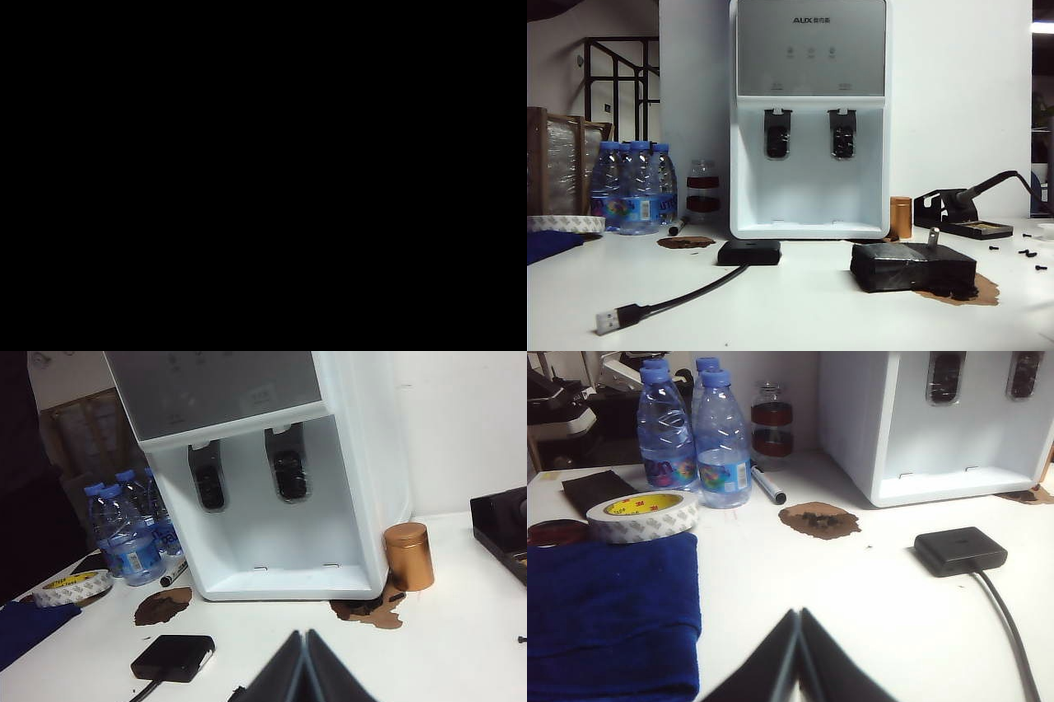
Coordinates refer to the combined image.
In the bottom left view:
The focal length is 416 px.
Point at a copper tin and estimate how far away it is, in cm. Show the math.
Location: (407, 556)
Opposite edges: (403, 522), (413, 590)
Span in the image = √((413 - 403)² + (590 - 522)²) = 69 px
Physical span ≈ 7.6 cm
Distance = focal length × physical span / span in the image = 416 × 7.6 / 69 = 45.8 cm
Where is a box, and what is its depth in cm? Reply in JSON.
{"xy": [173, 657], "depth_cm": 42.1}
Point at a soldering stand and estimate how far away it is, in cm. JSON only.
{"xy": [524, 537], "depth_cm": 45.4}
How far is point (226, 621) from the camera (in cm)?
50.2
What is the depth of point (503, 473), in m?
0.59
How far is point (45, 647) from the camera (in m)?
0.56
